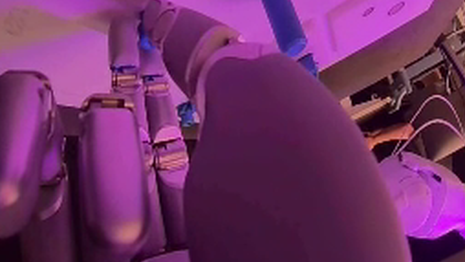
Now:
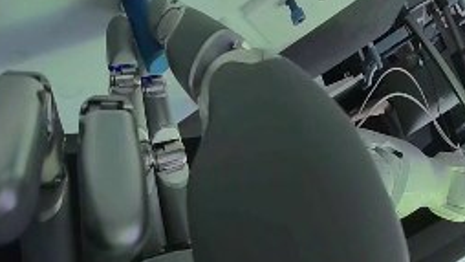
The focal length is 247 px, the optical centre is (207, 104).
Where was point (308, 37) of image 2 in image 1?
[363, 50]
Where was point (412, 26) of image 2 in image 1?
[448, 52]
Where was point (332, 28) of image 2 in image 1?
[383, 44]
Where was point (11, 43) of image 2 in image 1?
[130, 2]
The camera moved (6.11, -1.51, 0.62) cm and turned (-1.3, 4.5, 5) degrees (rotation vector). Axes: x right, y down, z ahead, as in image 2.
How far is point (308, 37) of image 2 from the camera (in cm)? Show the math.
Same point in image 1: (363, 50)
Lens distortion: too large to triangulate
Depth ~ 35.5 cm
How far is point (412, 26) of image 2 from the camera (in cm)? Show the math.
Same point in image 1: (448, 52)
Lens distortion: too large to triangulate
Depth ~ 53.1 cm
